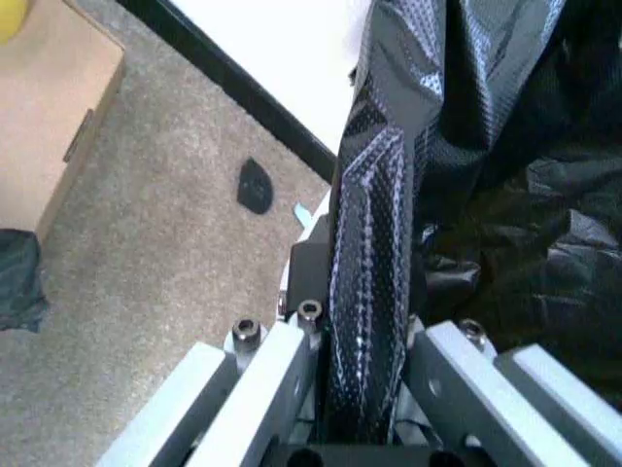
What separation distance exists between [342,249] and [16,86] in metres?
0.348

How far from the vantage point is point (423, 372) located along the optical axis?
8.4 centimetres

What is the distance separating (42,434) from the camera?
0.978 ft

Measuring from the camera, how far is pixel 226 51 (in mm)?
425

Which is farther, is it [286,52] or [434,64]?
[286,52]

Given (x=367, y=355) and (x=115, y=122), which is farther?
(x=115, y=122)

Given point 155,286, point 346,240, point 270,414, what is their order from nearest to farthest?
point 270,414 → point 346,240 → point 155,286

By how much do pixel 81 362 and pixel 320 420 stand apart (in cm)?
33.9

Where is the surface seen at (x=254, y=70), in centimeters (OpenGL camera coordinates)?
(-7.7, 17.3, -44.1)

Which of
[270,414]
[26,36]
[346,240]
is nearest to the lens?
[270,414]

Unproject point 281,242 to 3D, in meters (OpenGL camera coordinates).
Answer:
(-0.044, -0.008, -0.499)

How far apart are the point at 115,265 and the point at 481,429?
1.275 feet

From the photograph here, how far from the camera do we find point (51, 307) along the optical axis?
317mm

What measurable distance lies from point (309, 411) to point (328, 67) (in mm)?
383

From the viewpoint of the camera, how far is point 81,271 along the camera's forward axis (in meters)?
0.336

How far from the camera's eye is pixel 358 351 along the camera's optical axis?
84 millimetres

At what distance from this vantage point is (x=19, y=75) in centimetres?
28.3

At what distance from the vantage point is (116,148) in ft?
1.233

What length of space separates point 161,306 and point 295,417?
1.126 ft

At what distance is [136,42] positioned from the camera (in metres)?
0.409

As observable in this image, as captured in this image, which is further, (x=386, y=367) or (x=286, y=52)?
(x=286, y=52)

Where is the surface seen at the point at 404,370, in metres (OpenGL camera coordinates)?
(0.027, -0.028, -0.089)

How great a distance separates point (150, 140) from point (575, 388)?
439mm
